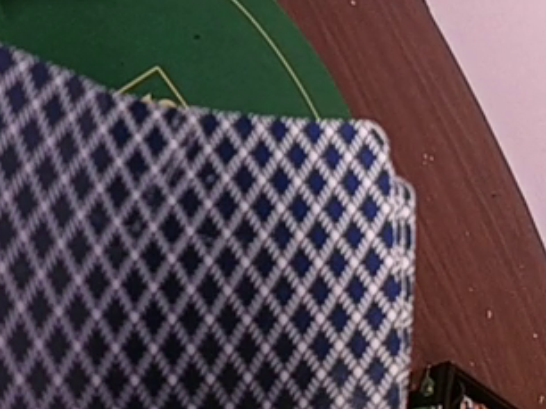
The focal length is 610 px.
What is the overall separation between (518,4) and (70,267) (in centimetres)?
58.1

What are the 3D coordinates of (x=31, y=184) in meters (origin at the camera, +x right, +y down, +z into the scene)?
(-0.022, -0.002, 0.052)

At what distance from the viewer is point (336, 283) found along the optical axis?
0.068 m

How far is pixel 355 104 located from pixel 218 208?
15.18 inches

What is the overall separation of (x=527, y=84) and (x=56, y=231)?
0.585 m

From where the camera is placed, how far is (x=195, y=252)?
62 mm

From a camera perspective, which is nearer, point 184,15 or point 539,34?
point 184,15

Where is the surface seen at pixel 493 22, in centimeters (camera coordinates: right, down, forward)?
(22.2, -17.6, 55.7)

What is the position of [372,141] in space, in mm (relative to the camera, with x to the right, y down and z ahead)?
(12, -7, 72)

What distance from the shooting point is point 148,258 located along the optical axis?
59mm

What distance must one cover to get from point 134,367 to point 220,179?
0.072ft

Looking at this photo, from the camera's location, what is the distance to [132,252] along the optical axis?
5.8cm

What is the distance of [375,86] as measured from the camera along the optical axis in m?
0.463

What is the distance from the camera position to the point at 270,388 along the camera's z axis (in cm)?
6.3

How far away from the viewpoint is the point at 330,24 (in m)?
0.451

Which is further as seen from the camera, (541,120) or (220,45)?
(541,120)

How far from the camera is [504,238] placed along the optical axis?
53.0 centimetres

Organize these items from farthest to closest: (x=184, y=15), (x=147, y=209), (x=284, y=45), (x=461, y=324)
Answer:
1. (x=461, y=324)
2. (x=284, y=45)
3. (x=184, y=15)
4. (x=147, y=209)

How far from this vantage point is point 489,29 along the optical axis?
0.561 meters

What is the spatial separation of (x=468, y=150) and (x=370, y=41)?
14.0 cm

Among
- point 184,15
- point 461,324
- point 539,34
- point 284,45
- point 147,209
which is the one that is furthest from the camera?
point 539,34

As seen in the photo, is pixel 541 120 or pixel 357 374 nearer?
pixel 357 374

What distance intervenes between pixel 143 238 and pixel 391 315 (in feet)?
0.099
